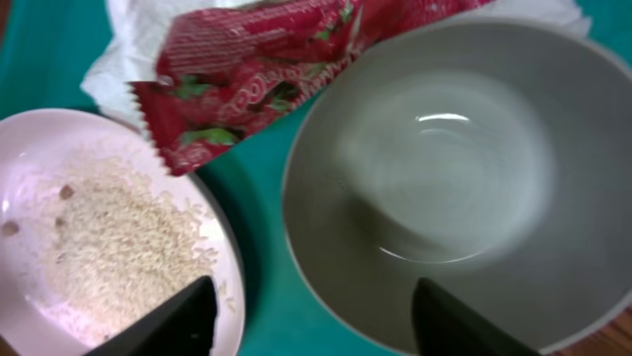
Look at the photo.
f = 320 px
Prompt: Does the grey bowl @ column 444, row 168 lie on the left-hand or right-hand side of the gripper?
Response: right

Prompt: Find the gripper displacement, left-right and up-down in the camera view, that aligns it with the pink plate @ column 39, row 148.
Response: 15.5 centimetres to the left and 1.1 centimetres up

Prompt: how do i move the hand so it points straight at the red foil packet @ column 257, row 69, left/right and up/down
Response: 1.8 centimetres to the left and 6.0 centimetres up

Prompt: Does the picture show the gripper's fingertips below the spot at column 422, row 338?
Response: no

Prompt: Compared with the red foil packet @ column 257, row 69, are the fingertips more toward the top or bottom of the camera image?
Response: bottom

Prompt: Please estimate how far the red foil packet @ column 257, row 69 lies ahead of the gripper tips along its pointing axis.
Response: 3.3 centimetres

